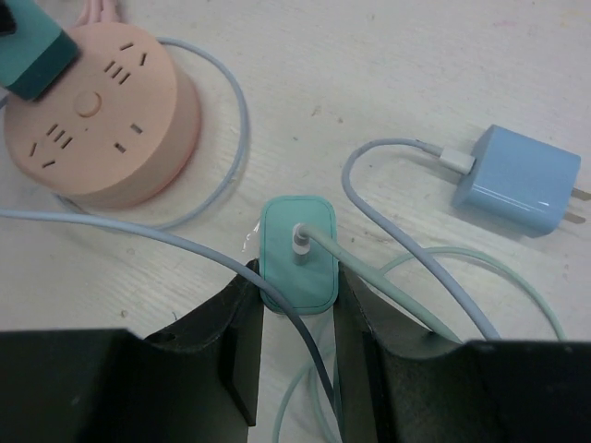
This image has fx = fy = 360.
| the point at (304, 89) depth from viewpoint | 21 cm |
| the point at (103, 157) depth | 18 cm |
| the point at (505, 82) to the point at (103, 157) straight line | 22 cm |
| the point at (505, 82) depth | 20 cm |
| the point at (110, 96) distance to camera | 19 cm |
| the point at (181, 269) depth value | 21 cm |
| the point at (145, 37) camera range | 19 cm |
